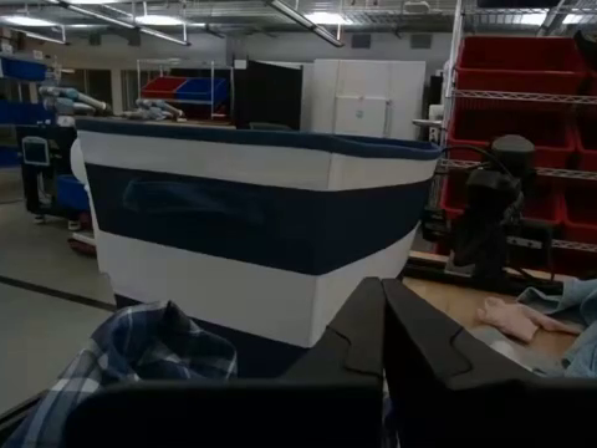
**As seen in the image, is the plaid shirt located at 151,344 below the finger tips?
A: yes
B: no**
A

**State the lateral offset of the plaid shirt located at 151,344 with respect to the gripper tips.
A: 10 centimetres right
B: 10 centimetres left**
B

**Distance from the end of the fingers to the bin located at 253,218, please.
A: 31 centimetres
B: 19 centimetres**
B

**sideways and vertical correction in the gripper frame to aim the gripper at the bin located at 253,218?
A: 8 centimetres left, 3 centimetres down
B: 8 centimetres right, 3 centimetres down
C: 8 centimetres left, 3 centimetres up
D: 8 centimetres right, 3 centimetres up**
A

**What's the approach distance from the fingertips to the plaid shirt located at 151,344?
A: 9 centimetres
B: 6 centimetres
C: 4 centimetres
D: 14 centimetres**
B

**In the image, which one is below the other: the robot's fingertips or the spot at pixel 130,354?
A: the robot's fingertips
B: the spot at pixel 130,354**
B

